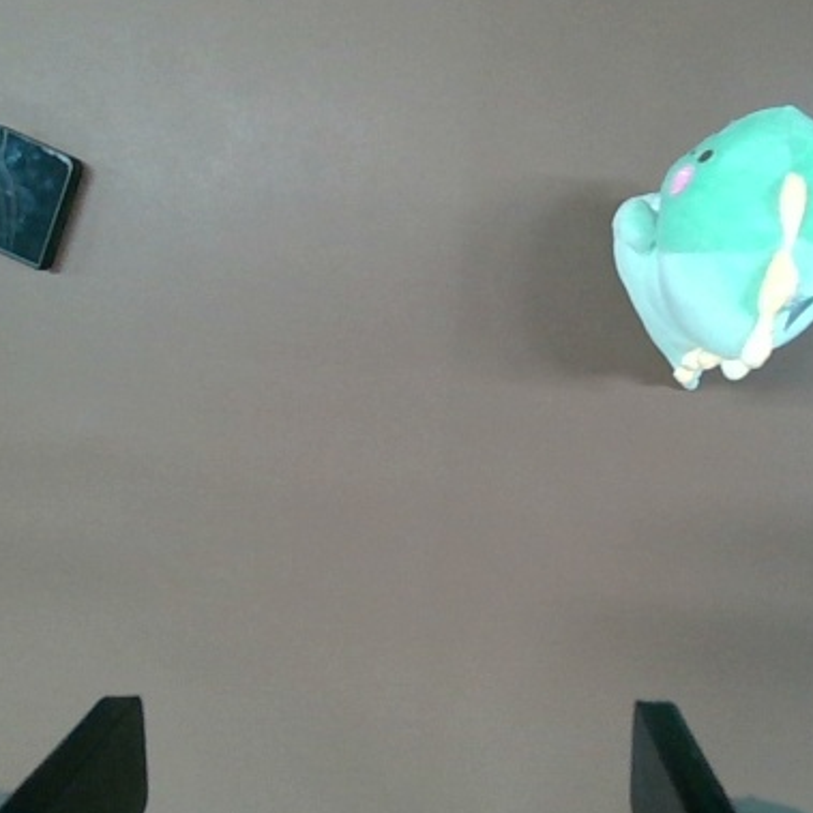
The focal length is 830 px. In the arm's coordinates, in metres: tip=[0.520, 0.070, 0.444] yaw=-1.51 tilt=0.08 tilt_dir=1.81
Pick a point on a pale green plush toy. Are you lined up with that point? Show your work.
Pale green plush toy: at (734, 256)
Where the gripper would land: (480, 420)
Gap right in the picture ≈ 0.133 m
Gap up in the picture ≈ 0.105 m
Picture right, in the arm's axes = (cos(yaw), sin(yaw)) = (cos(-1.51), sin(-1.51)) = (0.061, -0.998)
Picture up, in the arm's axes = (-sin(yaw), cos(yaw)) = (0.998, 0.061)
Move = gap right × picture right + gap up × picture up = 0.133 × (0.061, -0.998) + 0.105 × (0.998, 0.061) = (0.113, -0.126) m
Goal = tip + move = (0.520, 0.070) + (0.113, -0.126) = (0.633, -0.056) m
Distance to move = √(0.113² + (-0.126)²) = 0.169 m
Lined up (within 0.02 m)? 0.169 ≥ 0.02, so no
